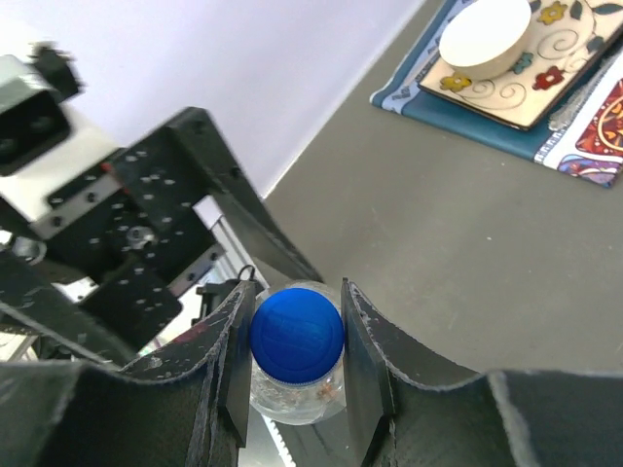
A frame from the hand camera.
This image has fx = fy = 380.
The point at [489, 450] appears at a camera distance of 3.0 centimeters.
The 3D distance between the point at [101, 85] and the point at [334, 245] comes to 44.6 centimeters.
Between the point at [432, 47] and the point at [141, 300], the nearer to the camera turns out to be the point at [141, 300].
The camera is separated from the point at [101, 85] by 59.0 centimeters.
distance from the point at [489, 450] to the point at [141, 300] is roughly 22.4 centimeters
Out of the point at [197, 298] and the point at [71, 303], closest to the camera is the point at [71, 303].
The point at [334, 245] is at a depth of 63.2 centimeters.
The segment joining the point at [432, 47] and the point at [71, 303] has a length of 68.0 centimeters.
